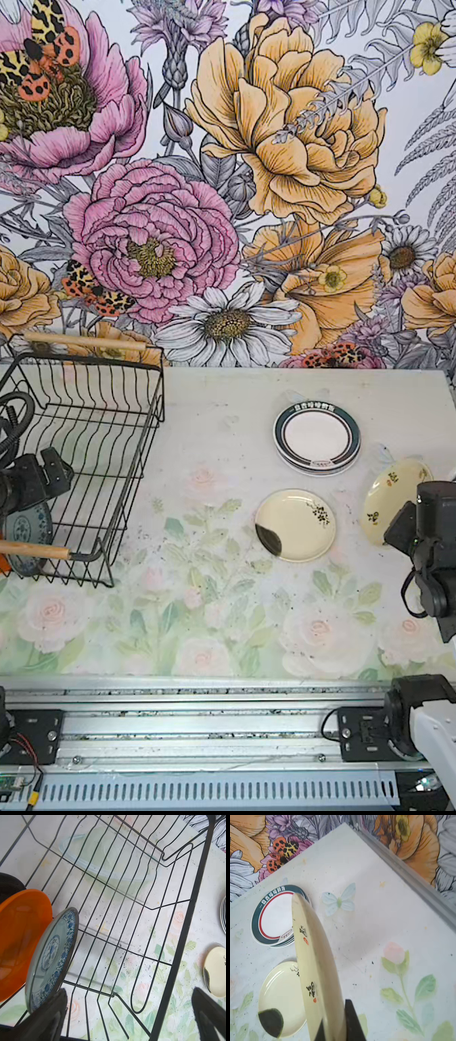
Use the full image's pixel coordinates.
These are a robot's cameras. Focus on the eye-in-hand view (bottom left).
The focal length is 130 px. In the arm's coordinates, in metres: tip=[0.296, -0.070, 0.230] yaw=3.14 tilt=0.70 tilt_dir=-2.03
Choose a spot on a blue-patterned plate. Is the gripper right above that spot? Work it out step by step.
Blue-patterned plate: pixel (52, 959)
Where the gripper would land: (96, 961)
Offset right in the picture ≈ -0.079 m
Offset up in the picture ≈ 0.013 m
Picture right, in the arm's axes = (cos(yaw), sin(yaw)) = (cos(3.14), sin(3.14)) = (-1.000, 0.002)
Picture up, in the arm's axes = (-sin(yaw), cos(yaw)) = (-0.002, -1.000)
Move = offset right × picture right + offset up × picture up = -0.079 × (-1.000, 0.002) + 0.013 × (-0.002, -1.000) = (0.079, -0.013) m
Goal = tip + move = (0.296, -0.070) + (0.079, -0.013) = (0.375, -0.083) m
Length of the move = √(0.079² + (-0.013)²) = 0.080 m
Lined up (within 0.02 m)? 0.080 ≥ 0.02, so no
